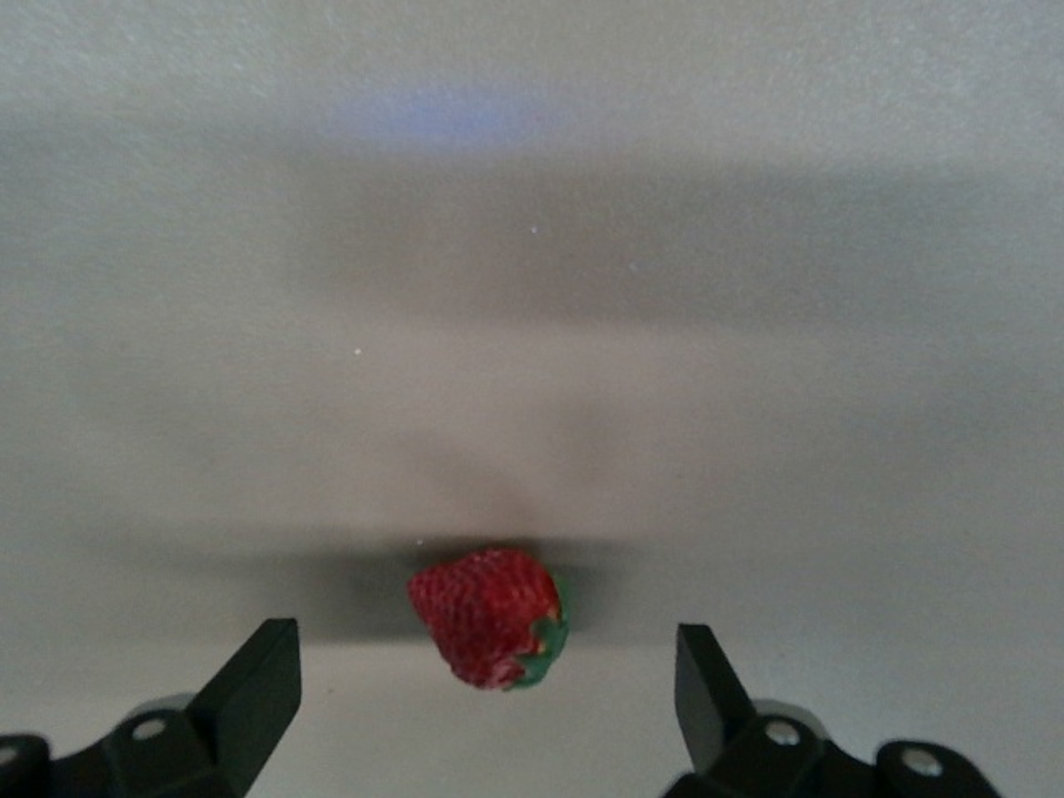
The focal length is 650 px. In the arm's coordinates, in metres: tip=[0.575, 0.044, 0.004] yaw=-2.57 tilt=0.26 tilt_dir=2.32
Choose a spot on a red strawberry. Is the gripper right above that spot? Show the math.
Red strawberry: pixel (489, 607)
Where the gripper would land: (493, 635)
Error right in the picture: about -0.001 m
Error up in the picture: about 0.019 m
Picture right, in the arm's axes = (cos(yaw), sin(yaw)) = (cos(-2.57), sin(-2.57)) = (-0.841, -0.541)
Picture up, in the arm's axes = (-sin(yaw), cos(yaw)) = (0.541, -0.841)
Move = error right * picture right + error up * picture up = -0.001 * (-0.841, -0.541) + 0.019 * (0.541, -0.841) = (0.011, -0.015) m
New position = tip + move = (0.575, 0.044) + (0.011, -0.015) = (0.586, 0.029) m
Distance to move = sqrt(0.011^2 + (-0.015)^2) = 0.019 m
Lined up (within 0.02 m)? 0.019 < 0.02, so yes
